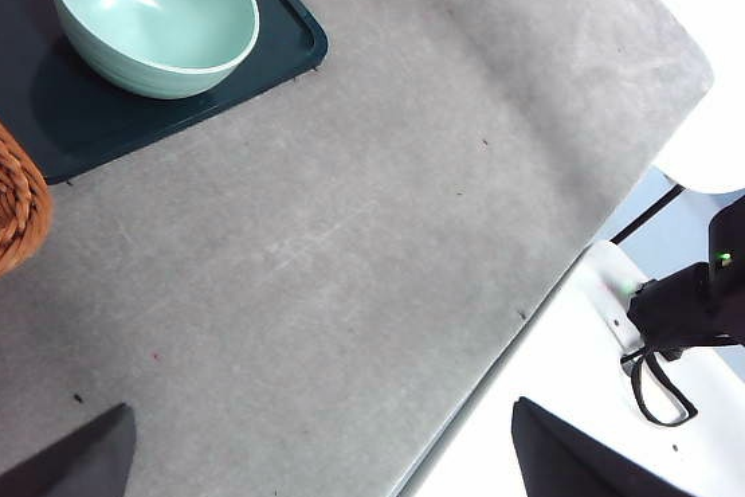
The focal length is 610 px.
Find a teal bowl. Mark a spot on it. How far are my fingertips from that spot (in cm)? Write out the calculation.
Where the fingertips would meet: pixel (330, 417), depth ≈ 12.3 cm
Teal bowl: pixel (161, 20), depth ≈ 41.4 cm
Ahead = object depth - fingertip depth = 41.4 - 12.3 = 29.1 cm
Right of the fingertips ≈ -11.2 cm
Down from the fingertips ≈ -19.9 cm
Straight-line distance = √(ahead² + right² + down²) = √(29.1² + (-11.2)² + (-19.9)²) = 37.0 cm
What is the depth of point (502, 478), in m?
0.401
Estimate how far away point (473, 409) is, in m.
0.414
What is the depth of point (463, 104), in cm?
54.5
